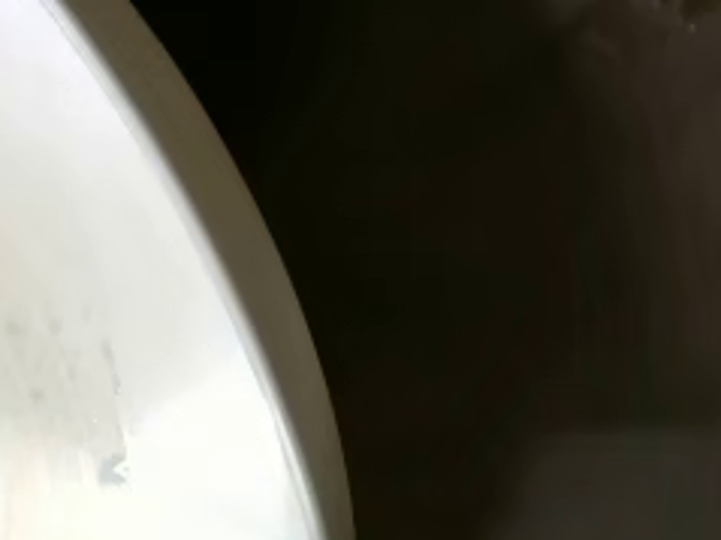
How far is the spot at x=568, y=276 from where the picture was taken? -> Seen from the camera, the spot at x=568, y=276 lies at a depth of 101 mm.
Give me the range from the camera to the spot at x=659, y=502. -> The depth of the spot at x=659, y=502 is 107 mm.
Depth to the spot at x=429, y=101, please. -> The depth of the spot at x=429, y=101 is 99 mm.
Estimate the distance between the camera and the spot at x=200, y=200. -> The camera sees the spot at x=200, y=200 at a depth of 93 mm.
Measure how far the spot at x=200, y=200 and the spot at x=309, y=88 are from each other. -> The direct distance between the spot at x=200, y=200 and the spot at x=309, y=88 works out to 19 mm.
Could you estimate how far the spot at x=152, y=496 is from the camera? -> Looking through the camera, the spot at x=152, y=496 is about 118 mm away.
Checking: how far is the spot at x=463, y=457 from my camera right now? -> The estimated depth of the spot at x=463, y=457 from the camera is 113 mm.
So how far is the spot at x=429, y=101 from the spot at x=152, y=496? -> From the spot at x=429, y=101 to the spot at x=152, y=496 it is 58 mm.
